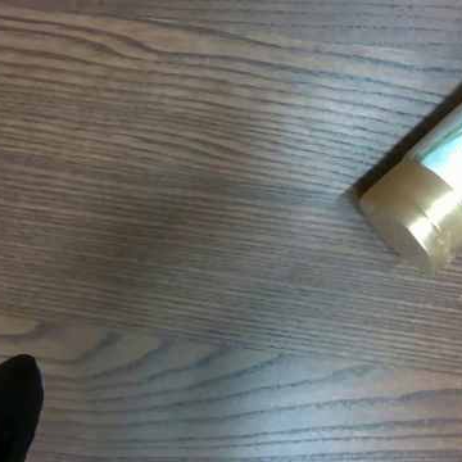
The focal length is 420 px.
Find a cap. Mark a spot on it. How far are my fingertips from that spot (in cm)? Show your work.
Where the fingertips would meet: at (248, 379), depth ~ 9.5 cm
Cap: at (417, 212), depth ~ 17.0 cm
Forward = object depth - fingertip depth = 17.0 - 9.5 = 7.5 cm
Right of the fingertips ~ 6.9 cm
Down from the fingertips ~ -4.2 cm
Total distance = sqrt(forward**2 + right**2 + down**2) = sqrt(7.5**2 + 6.9**2 + (-4.2)**2) = 11.0 cm
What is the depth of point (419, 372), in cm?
23.2
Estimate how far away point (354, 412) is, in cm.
23.7
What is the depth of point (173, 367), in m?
0.235
